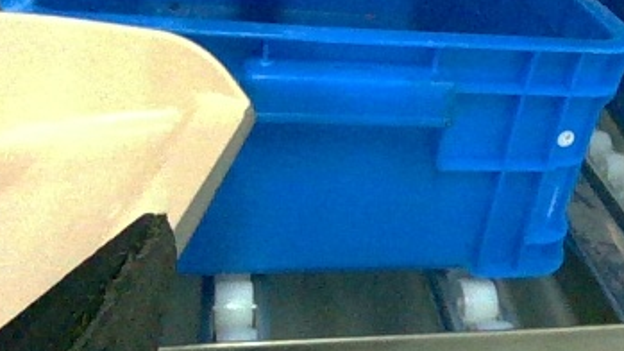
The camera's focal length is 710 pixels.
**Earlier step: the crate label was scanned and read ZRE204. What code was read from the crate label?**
ZRE204

**Figure out the distance from the fingertips to the large blue crate at (x=340, y=47). [millimeters]**
240

**Is the tray at (x=18, y=154) less than 400 mm from where the fingers end? True or false?**
true

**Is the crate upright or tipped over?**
The crate is upright.

**How far must the jaws travel forward to reach the level of the white rollers at (x=233, y=305)? [millimeters]**
210

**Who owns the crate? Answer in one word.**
Unknown

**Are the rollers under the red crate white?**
The rollers are white, but the crate is blue, not red.

